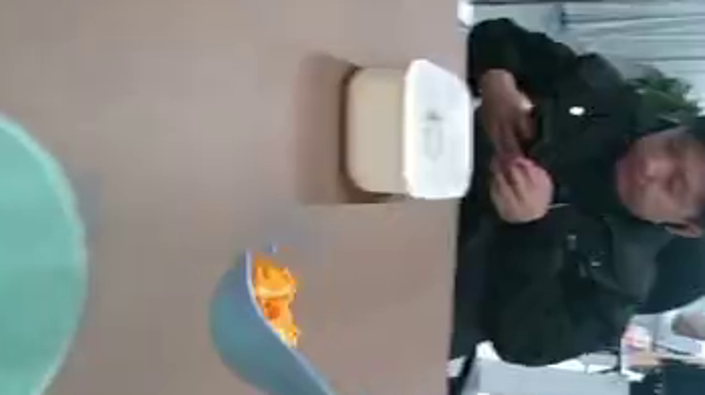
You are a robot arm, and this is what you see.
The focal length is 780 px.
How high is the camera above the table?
273 millimeters
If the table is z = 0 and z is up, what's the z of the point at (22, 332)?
33 millimeters
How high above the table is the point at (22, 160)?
41 millimeters
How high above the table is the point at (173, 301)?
0 millimeters
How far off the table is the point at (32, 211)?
35 millimeters
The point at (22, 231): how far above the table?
28 millimeters
